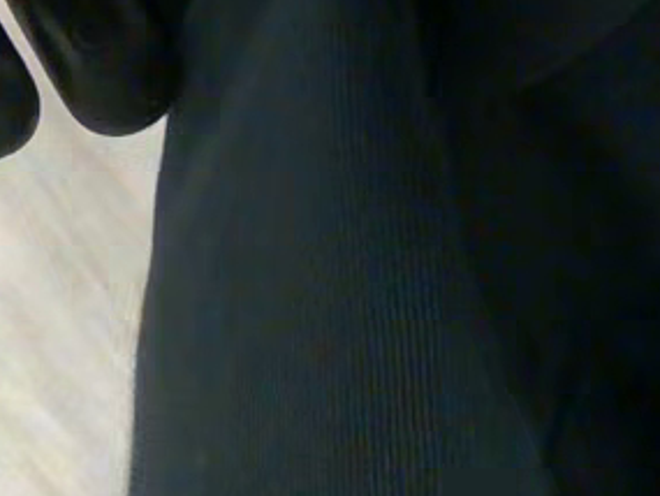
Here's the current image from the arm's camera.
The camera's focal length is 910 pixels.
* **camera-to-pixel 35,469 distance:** 616 millimeters
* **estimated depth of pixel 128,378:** 647 millimeters
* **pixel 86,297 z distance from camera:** 638 millimeters
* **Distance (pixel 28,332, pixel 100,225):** 90 millimeters
